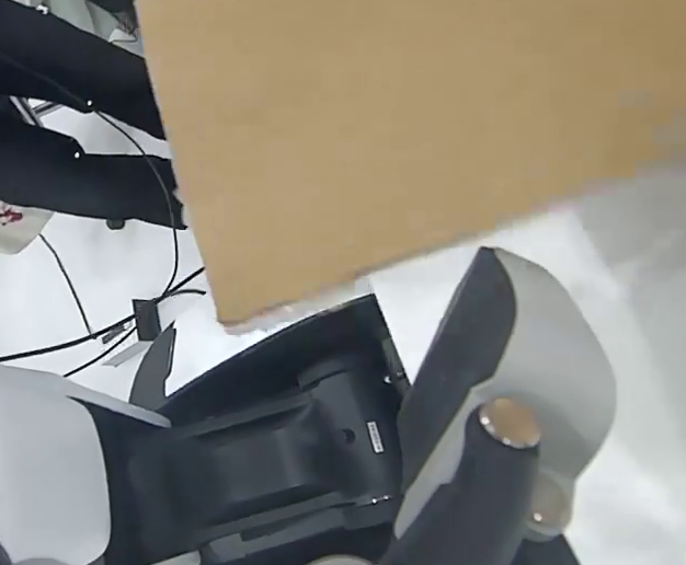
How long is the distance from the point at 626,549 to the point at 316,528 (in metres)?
0.568

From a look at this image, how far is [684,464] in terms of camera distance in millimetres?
251

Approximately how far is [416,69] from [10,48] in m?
0.942

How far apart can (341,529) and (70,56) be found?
34.90 inches

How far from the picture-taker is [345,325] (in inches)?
29.55

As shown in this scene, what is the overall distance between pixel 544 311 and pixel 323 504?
73.8 cm

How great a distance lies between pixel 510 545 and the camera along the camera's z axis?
0.073m

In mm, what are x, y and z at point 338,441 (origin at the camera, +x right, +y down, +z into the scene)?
(-19, 235, 783)

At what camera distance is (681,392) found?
0.828 feet

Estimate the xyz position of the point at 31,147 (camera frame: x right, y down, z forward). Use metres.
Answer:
(-0.573, -0.229, 0.862)

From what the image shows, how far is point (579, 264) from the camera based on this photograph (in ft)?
0.908

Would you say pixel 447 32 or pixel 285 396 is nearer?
pixel 447 32

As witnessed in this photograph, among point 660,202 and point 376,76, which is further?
point 660,202

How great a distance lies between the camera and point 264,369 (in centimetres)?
82.8

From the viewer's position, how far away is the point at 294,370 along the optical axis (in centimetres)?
83.0

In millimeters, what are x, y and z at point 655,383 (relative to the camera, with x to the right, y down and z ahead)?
(126, 44, 258)

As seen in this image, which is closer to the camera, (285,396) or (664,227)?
(664,227)

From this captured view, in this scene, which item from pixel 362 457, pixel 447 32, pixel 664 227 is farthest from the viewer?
pixel 362 457

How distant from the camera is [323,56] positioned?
115 millimetres

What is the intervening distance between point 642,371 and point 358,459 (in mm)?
566

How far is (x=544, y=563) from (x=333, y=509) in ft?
2.390

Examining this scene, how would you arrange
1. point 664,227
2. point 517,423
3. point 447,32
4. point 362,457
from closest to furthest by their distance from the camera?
point 517,423, point 447,32, point 664,227, point 362,457

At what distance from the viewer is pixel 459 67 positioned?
4.14 inches
